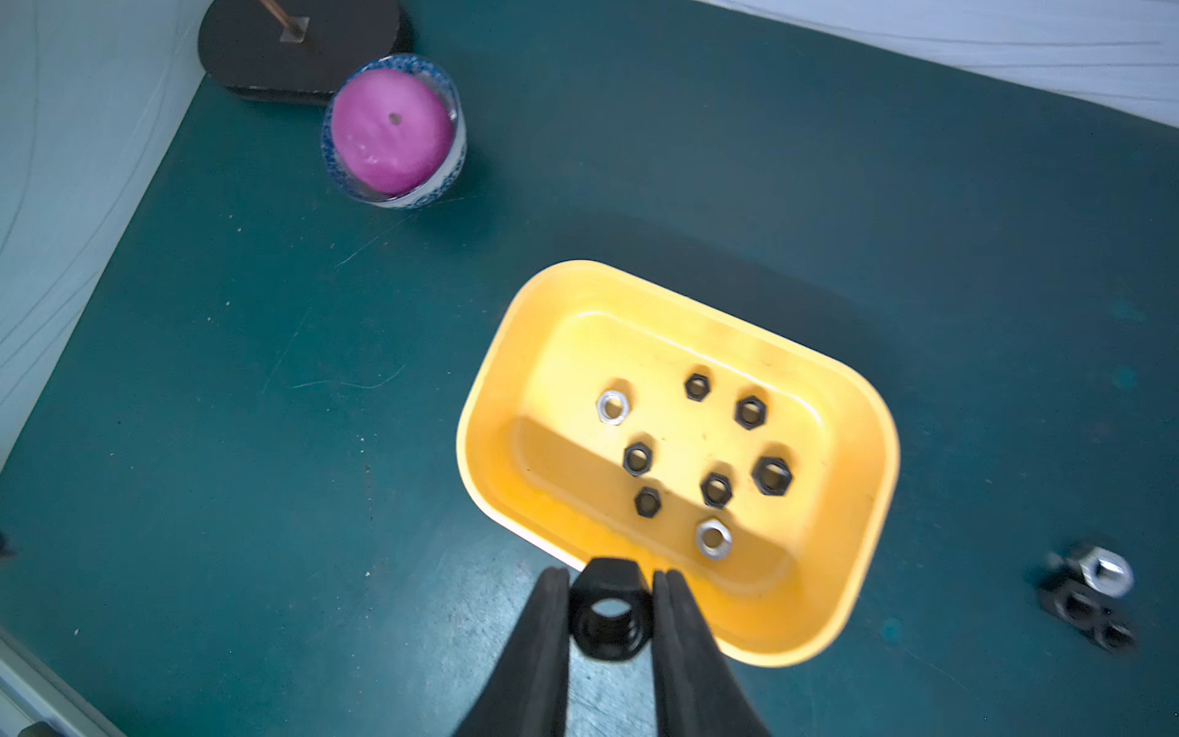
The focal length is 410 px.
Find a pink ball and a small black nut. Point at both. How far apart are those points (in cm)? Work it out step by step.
Pink ball: at (390, 121), depth ≈ 29.1 cm
Small black nut: at (751, 408), depth ≈ 30.3 cm
Gap across the image ≈ 32.0 cm
Depth gap = 30.3 - 29.1 = 1.2 cm
Total distance = sqrt(gap across the image^2 + depth gap^2) = sqrt(32.0^2 + 1.2^2) = 32.0 cm
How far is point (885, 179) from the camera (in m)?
0.32
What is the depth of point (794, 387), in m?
0.29
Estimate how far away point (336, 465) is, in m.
0.35
